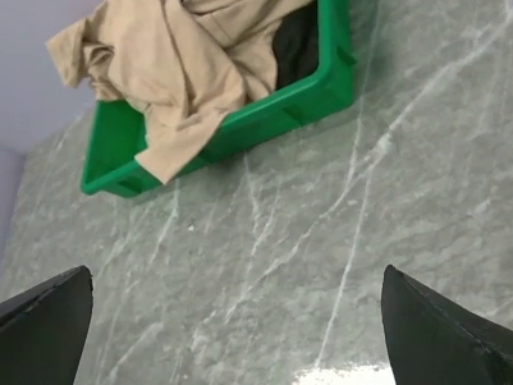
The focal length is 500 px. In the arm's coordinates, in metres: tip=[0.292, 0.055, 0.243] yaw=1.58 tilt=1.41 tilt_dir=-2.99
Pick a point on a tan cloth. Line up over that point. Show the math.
Tan cloth: pixel (188, 60)
Spot straight below the gripper: (503, 381)
Gap right in the image ≈ -0.221 m
Gap up in the image ≈ 0.344 m
Image right, in the arm's axes = (cos(yaw), sin(yaw)) = (cos(1.58), sin(1.58)) = (-0.009, 1.000)
Image up, in the arm's axes = (-sin(yaw), cos(yaw)) = (-1.000, -0.009)
Move = gap right × image right + gap up × image up = -0.221 × (-0.009, 1.000) + 0.344 × (-1.000, -0.009) = (-0.342, -0.224) m
Target = tip + move = (0.292, 0.055) + (-0.342, -0.224) = (-0.050, -0.169) m
Distance to move = √((-0.342)² + (-0.224)²) = 0.409 m
Lined up before the move (within 0.02 m)? 0.409 ≥ 0.02, so no
